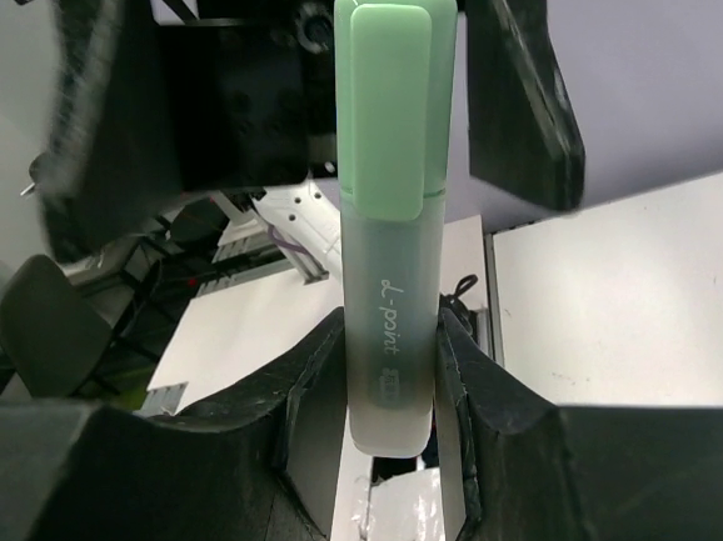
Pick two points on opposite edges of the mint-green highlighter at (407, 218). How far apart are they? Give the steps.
Physical size ~ 2.3 cm
Edges: (342, 218), (443, 218)
Size in pixels = 443 - 342 = 101 px
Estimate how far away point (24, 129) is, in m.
2.280
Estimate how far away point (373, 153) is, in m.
0.101
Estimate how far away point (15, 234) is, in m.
2.290
